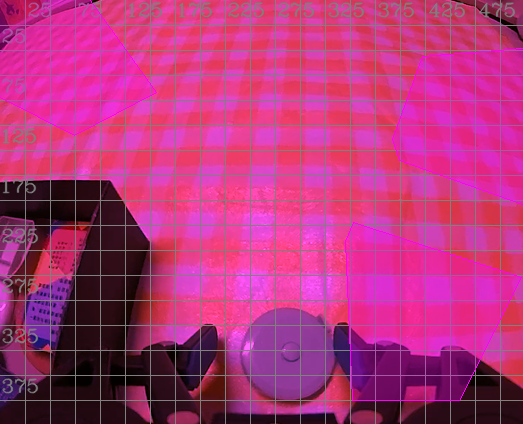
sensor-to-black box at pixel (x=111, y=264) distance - 15.5 centimetres
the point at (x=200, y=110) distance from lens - 25.5 centimetres
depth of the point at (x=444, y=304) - 15.9 centimetres
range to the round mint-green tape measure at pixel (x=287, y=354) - 14.5 centimetres
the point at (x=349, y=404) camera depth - 13.7 centimetres
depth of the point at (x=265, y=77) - 26.9 centimetres
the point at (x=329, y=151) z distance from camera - 22.2 centimetres
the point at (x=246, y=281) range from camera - 18.0 centimetres
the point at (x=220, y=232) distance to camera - 19.8 centimetres
